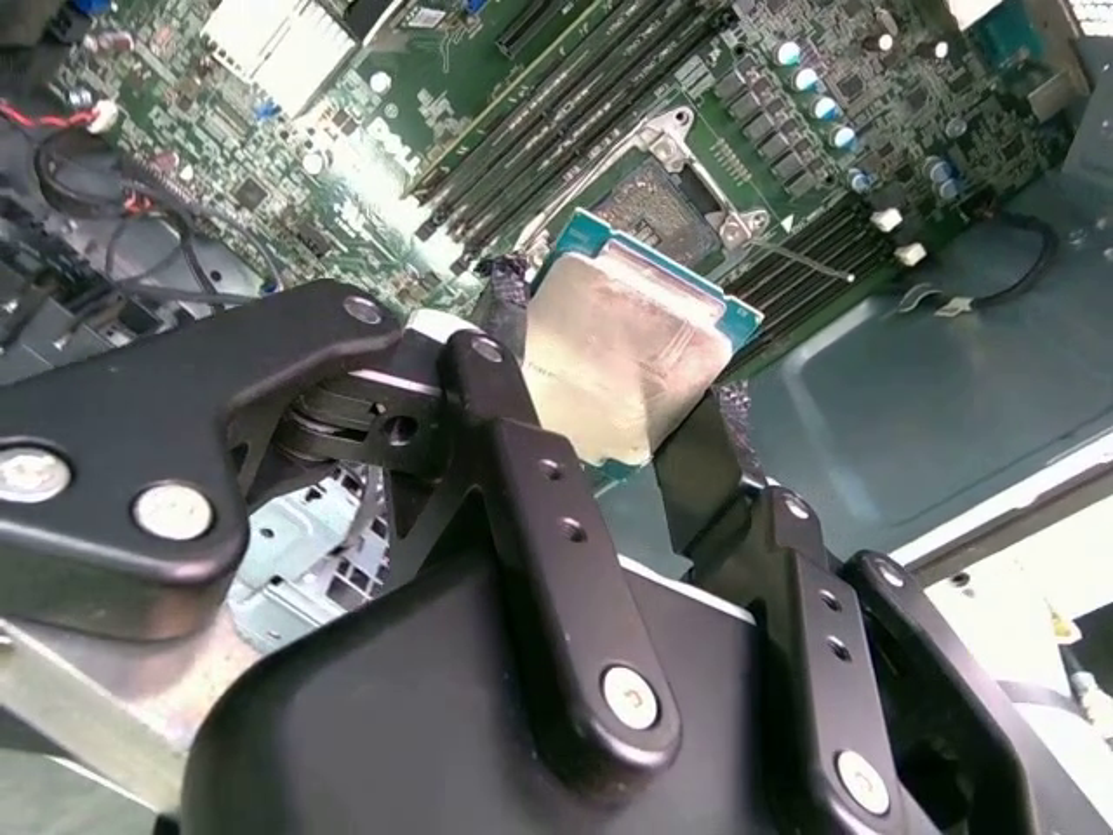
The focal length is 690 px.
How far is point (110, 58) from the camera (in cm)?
27.9
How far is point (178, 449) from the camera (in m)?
0.066
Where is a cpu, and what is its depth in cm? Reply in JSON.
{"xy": [633, 359], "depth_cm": 14.2}
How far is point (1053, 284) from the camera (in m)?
0.245
